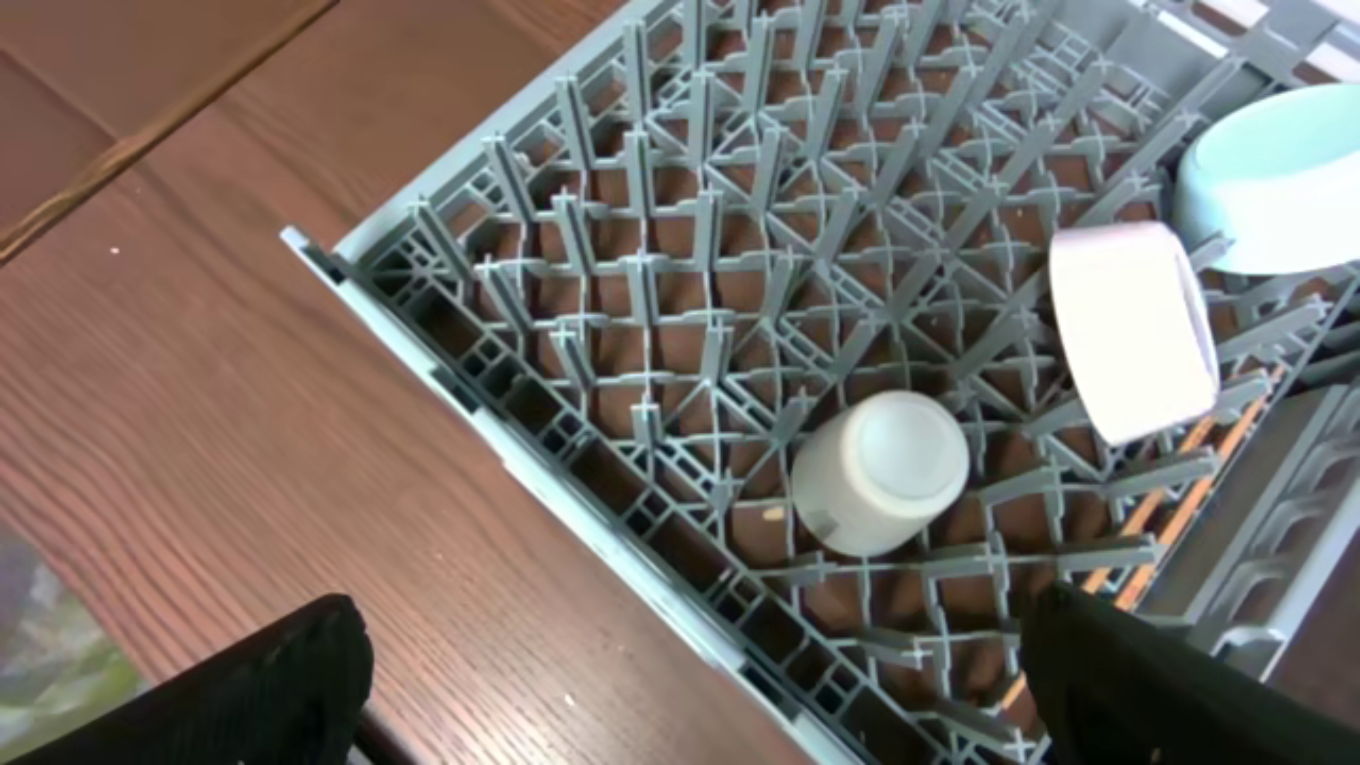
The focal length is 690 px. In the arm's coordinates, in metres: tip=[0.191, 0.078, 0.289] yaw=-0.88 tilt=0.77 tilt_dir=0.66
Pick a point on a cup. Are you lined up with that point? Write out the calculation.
Cup: at (880, 464)
Spot straight below the gripper: (668, 613)
Offset right in the picture ≈ 0.090 m
Offset up in the picture ≈ 0.062 m
Picture right, in the arm's axes = (cos(yaw), sin(yaw)) = (cos(-0.88), sin(-0.88)) = (0.637, -0.771)
Picture up, in the arm's axes = (-sin(yaw), cos(yaw)) = (0.771, 0.637)
Move = offset right × picture right + offset up × picture up = 0.090 × (0.637, -0.771) + 0.062 × (0.771, 0.637) = (0.105, -0.030) m
Goal = tip + move = (0.191, 0.078) + (0.105, -0.030) = (0.296, 0.048) m
Distance to move = √(0.105² + (-0.030)²) = 0.109 m
Lined up (within 0.02 m)? 0.109 ≥ 0.02, so no
